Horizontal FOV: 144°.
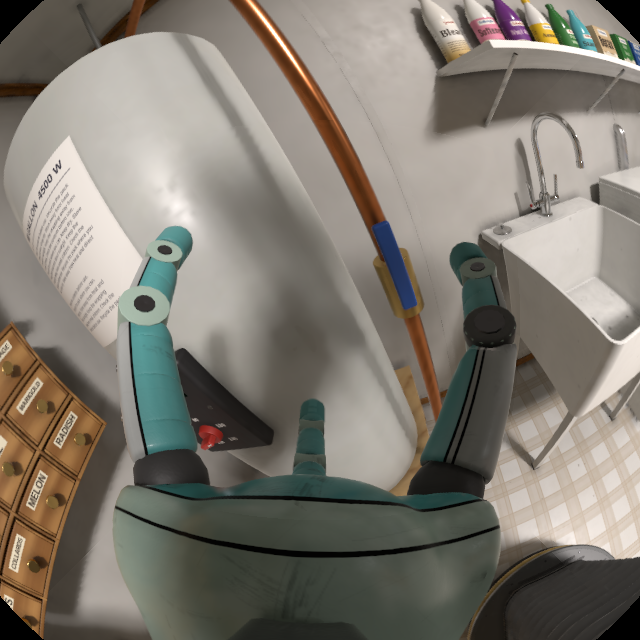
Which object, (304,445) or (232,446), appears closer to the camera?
(304,445)

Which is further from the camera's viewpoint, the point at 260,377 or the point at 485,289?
the point at 260,377

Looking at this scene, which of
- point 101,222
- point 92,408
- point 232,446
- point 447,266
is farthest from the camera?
point 447,266

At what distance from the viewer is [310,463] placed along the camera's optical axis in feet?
0.392

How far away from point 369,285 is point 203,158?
713 mm

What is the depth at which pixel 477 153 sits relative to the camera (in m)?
0.566

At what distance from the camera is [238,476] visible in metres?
0.760

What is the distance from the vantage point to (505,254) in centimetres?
60.0

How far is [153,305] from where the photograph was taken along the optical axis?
0.067 metres

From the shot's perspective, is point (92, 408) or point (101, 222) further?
point (92, 408)

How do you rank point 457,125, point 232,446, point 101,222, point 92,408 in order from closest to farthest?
point 101,222 → point 232,446 → point 92,408 → point 457,125

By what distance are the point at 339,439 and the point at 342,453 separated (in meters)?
0.051

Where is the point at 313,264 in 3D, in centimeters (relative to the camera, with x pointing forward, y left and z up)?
(36.1, 0.9, 8.0)

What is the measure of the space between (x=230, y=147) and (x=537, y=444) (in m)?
1.438

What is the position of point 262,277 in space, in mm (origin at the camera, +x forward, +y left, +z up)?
(300, 70, 51)

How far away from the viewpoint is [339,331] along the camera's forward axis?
406 millimetres

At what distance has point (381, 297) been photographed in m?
0.895

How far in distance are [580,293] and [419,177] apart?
78.6 centimetres

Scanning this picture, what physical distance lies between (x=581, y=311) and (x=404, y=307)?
452mm

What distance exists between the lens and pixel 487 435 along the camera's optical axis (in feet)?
0.148

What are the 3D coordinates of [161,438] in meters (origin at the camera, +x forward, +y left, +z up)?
(0.044, 0.035, -0.026)

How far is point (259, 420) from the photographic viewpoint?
36.0cm

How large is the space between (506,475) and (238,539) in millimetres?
1282
